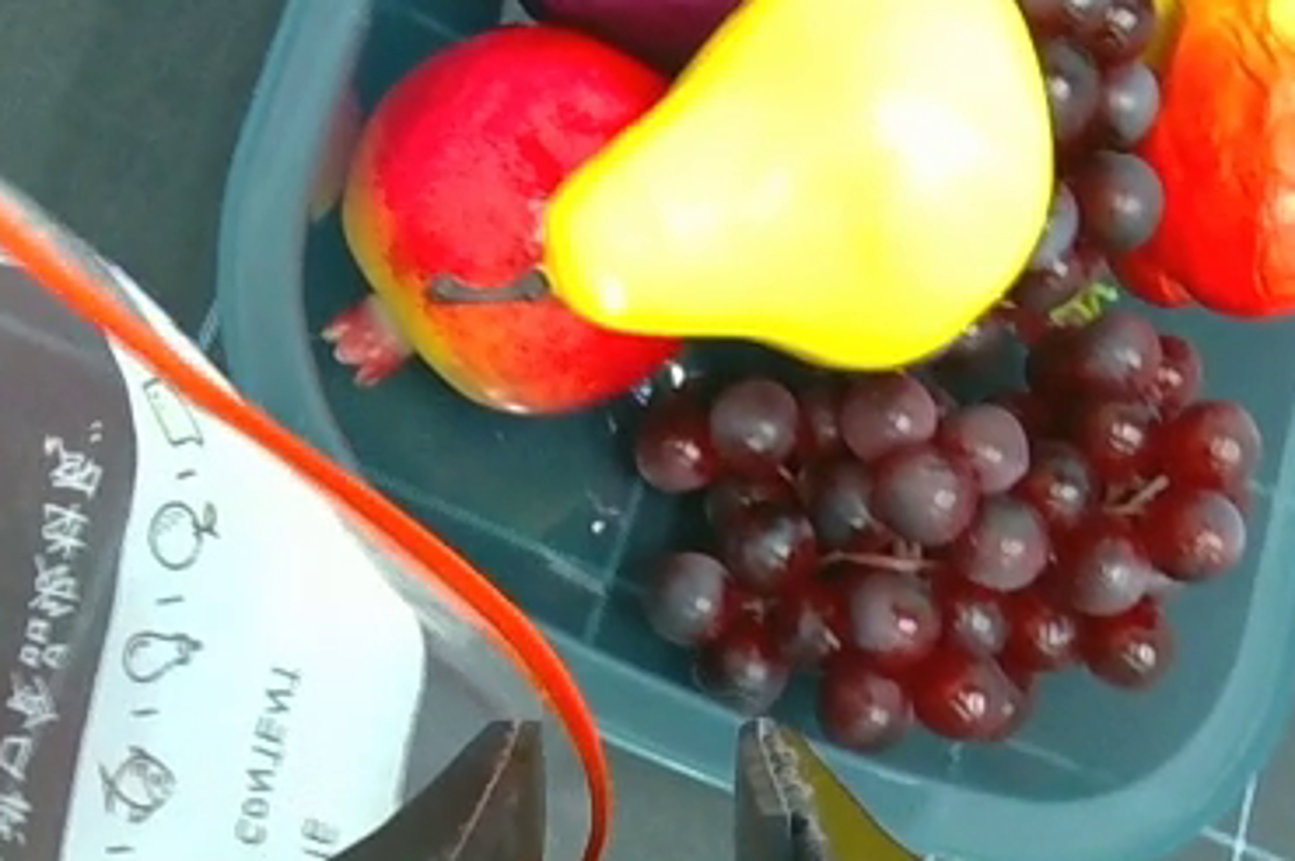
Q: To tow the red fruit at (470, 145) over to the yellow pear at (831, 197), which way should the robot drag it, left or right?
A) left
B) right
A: B
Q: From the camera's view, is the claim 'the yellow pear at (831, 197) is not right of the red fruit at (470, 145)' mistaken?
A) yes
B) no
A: A
